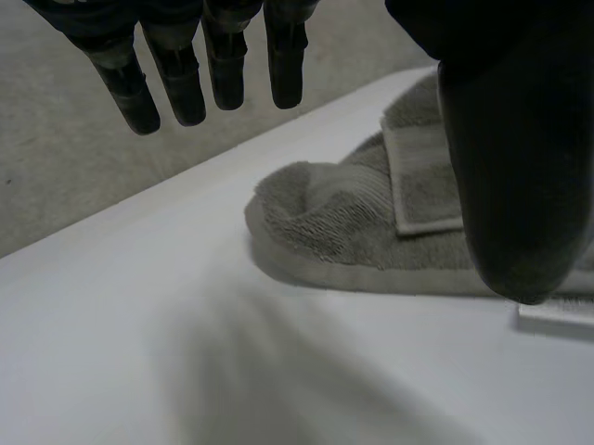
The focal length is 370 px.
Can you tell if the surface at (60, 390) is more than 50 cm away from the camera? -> no
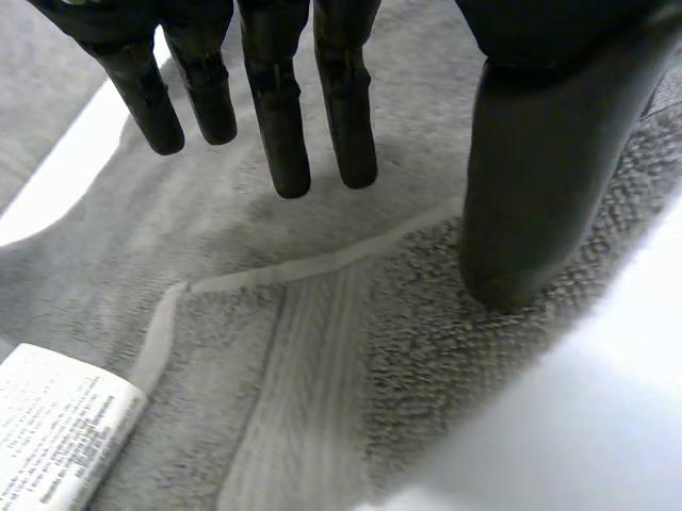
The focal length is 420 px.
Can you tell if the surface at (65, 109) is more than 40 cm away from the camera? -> yes
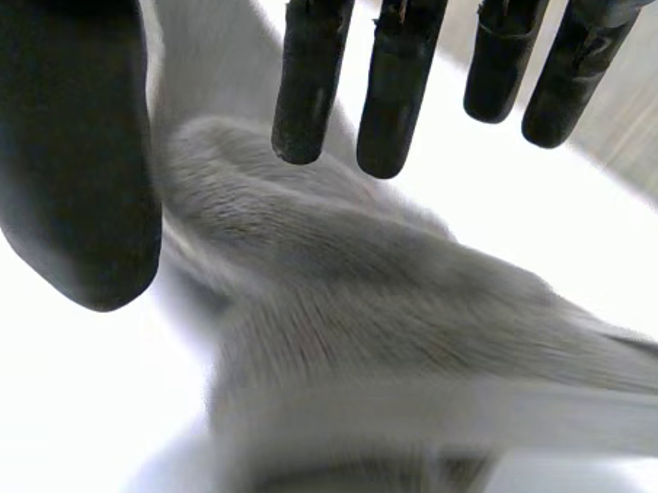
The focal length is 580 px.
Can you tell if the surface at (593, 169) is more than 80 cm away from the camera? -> no
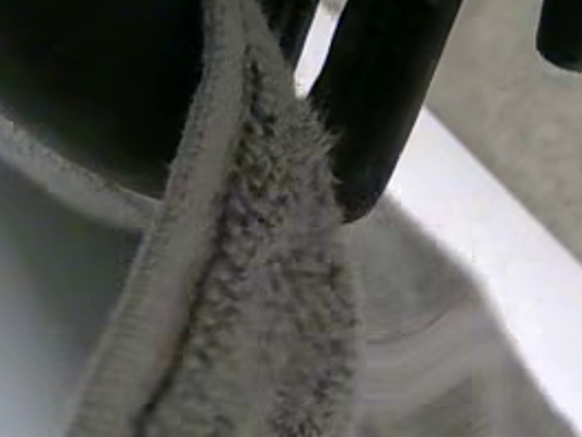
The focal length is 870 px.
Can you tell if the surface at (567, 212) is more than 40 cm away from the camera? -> yes
